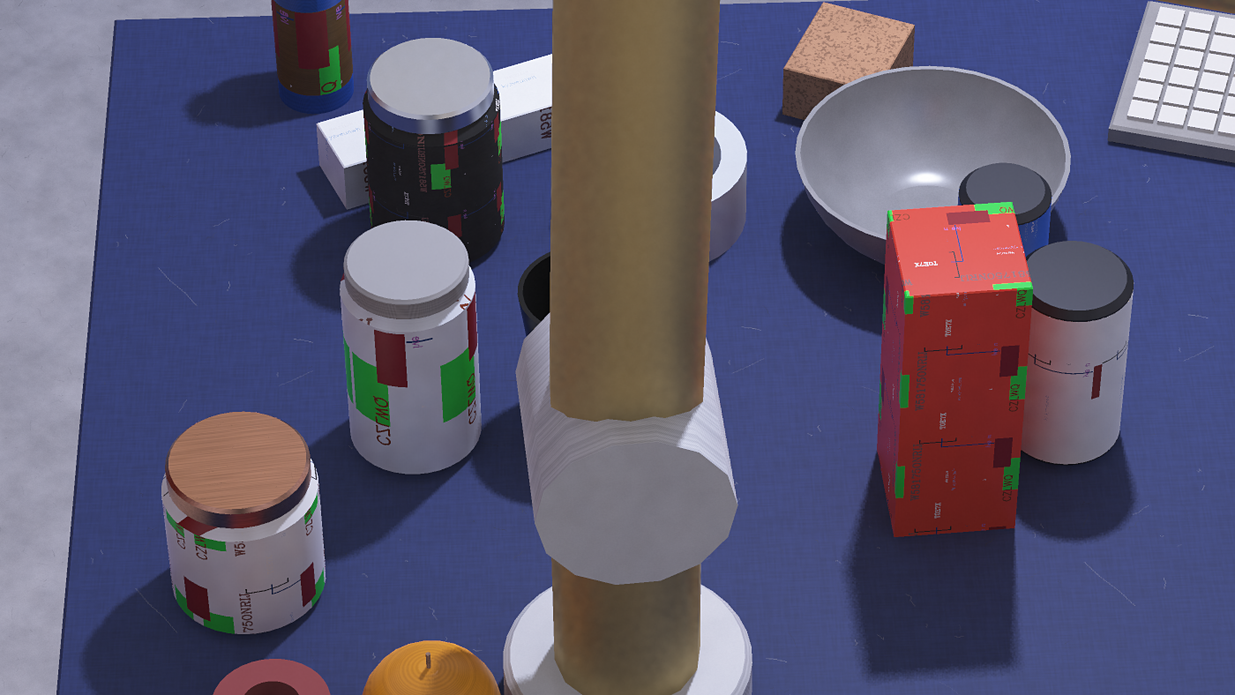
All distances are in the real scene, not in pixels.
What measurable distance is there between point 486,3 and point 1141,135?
1.649m

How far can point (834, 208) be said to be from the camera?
8.657 ft

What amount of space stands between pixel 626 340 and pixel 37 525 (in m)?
1.702

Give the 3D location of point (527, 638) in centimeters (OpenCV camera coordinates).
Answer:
(-4.9, 15.8, 236.1)

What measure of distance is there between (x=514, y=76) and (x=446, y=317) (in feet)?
1.056

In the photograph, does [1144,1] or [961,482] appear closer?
[961,482]

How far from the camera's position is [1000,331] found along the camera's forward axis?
2358 mm

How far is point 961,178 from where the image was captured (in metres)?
2.675

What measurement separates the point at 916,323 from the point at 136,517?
18.47 inches

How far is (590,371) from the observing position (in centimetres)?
216.1

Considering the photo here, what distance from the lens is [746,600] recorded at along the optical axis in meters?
2.428

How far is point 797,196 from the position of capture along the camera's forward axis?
2.674 metres

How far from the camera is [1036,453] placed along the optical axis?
2.497 m

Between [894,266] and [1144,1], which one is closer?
[894,266]

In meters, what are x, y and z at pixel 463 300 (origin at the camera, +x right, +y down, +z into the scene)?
(-0.086, -0.026, 2.432)

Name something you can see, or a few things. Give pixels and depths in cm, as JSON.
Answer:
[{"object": "bowl", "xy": [917, 145], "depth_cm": 268.2}, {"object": "box", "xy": [953, 368], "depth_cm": 237.4}]

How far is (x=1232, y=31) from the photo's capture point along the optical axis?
2759 millimetres

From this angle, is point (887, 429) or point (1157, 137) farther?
point (1157, 137)
